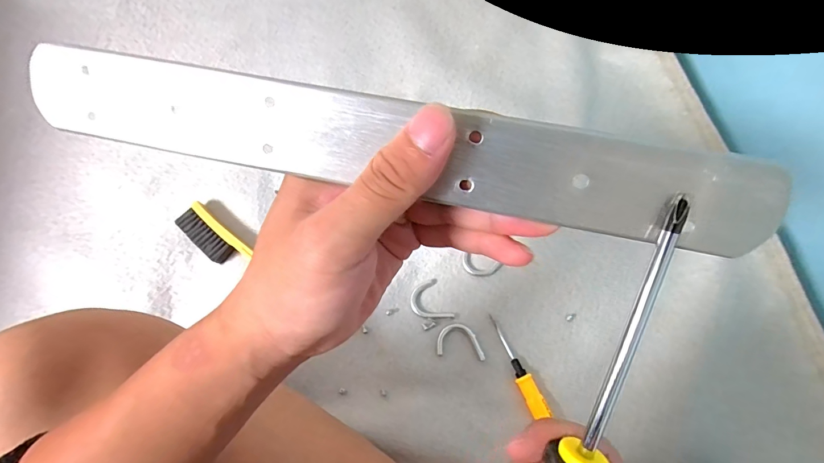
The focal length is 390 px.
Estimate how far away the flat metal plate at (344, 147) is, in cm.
14.0
